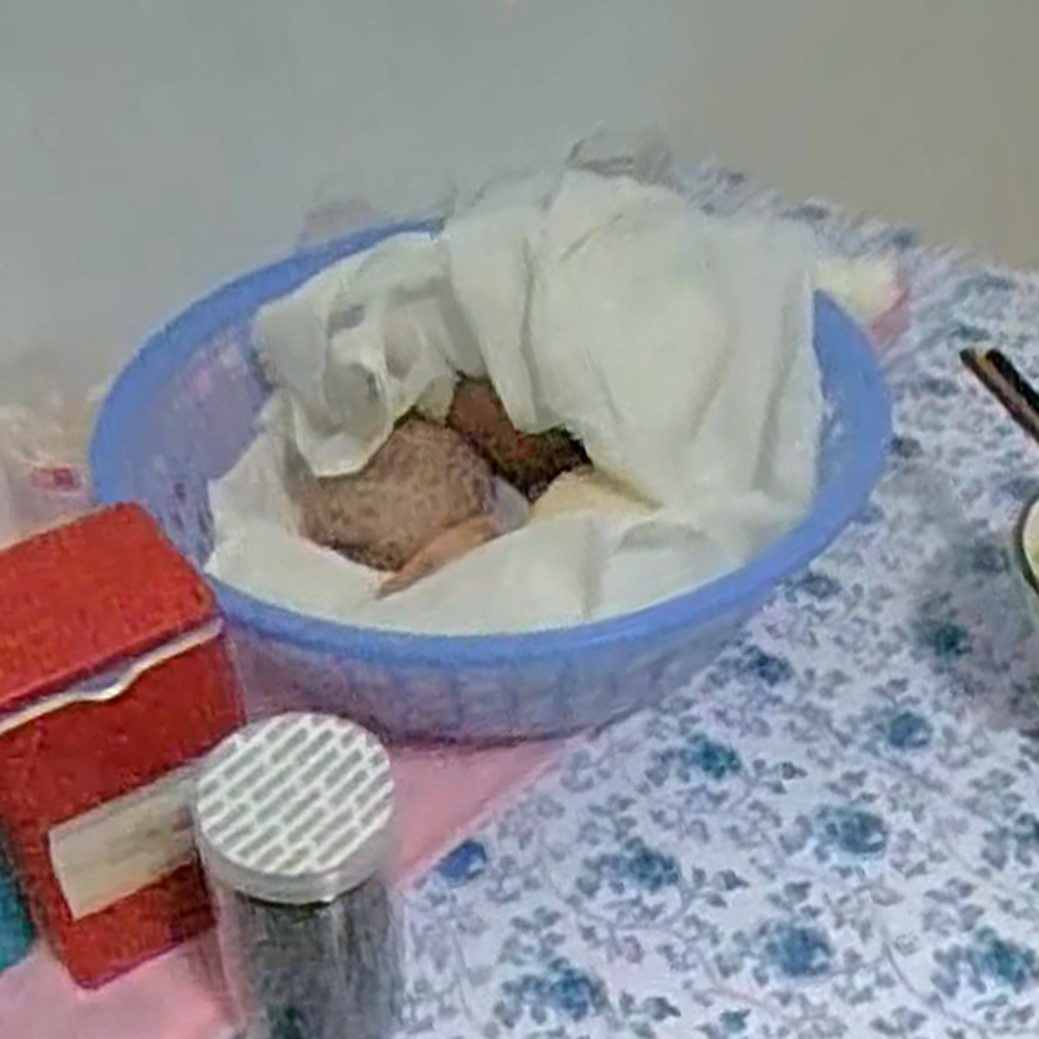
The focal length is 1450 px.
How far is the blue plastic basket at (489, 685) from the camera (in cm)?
61.0
